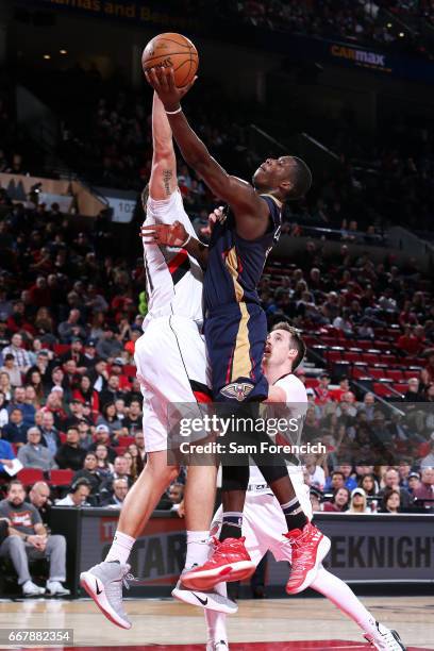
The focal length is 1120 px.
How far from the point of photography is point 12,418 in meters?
13.2

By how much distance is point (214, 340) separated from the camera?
579cm

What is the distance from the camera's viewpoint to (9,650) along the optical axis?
6090 millimetres

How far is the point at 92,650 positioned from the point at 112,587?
3.12 feet

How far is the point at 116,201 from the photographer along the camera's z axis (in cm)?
2497

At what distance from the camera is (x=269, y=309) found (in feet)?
65.5

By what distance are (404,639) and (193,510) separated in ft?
10.1

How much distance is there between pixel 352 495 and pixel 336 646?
6.86m

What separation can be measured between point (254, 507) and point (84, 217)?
53.8ft

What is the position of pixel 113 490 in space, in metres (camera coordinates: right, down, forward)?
(-1.18, 1.89, 12.73)

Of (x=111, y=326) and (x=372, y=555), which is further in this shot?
(x=111, y=326)

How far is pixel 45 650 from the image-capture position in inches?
240

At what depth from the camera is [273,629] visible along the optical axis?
29.6ft

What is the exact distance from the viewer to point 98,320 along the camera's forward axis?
17.0 metres

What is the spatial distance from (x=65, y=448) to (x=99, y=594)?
304 inches

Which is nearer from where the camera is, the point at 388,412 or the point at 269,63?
the point at 388,412

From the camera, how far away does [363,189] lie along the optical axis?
30.8 metres

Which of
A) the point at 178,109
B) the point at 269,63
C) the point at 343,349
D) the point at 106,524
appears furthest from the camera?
the point at 269,63

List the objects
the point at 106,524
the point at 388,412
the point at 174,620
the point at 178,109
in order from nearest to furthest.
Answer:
1. the point at 178,109
2. the point at 174,620
3. the point at 106,524
4. the point at 388,412

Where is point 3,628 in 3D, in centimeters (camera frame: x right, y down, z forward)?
(-153, 218, 802)

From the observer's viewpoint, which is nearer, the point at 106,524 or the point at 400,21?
the point at 106,524

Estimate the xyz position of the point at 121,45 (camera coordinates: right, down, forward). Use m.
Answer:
(-2.48, -7.31, 29.09)

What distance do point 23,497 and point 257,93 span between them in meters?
21.6
